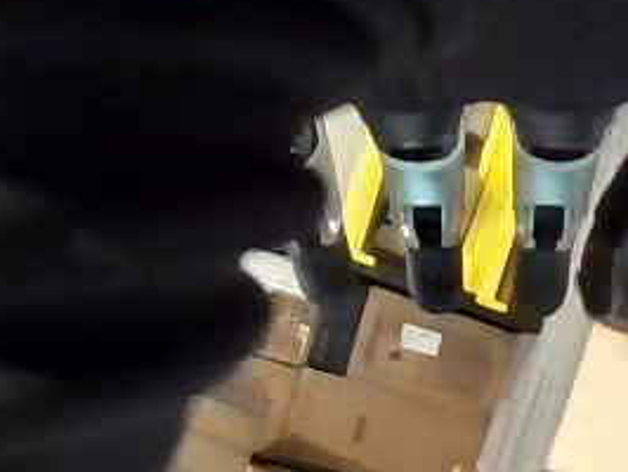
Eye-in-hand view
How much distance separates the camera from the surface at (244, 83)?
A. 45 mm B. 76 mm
B. 76 mm
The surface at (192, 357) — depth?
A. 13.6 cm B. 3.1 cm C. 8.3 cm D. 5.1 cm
C. 8.3 cm
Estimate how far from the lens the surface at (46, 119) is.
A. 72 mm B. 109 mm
A. 72 mm
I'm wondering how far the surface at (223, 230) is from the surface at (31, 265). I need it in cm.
1.8 cm
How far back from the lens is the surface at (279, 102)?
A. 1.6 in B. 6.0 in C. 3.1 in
C. 3.1 in
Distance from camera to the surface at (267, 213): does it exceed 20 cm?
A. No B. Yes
A. No
